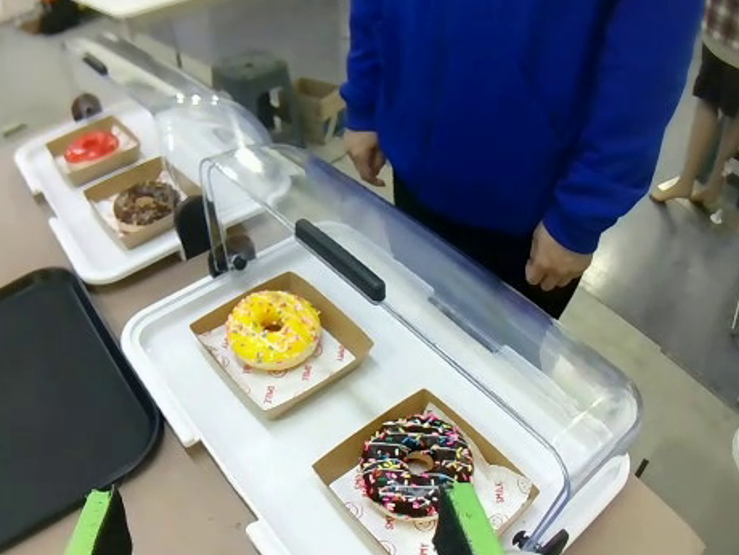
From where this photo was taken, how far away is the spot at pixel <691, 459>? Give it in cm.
134.6cm
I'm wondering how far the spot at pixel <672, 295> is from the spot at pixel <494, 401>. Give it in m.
1.514m
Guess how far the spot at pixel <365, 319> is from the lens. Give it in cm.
62.8cm
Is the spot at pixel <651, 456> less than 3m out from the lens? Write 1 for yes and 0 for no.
1
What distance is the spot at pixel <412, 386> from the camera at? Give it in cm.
55.2cm
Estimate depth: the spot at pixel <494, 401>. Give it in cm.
53.3cm
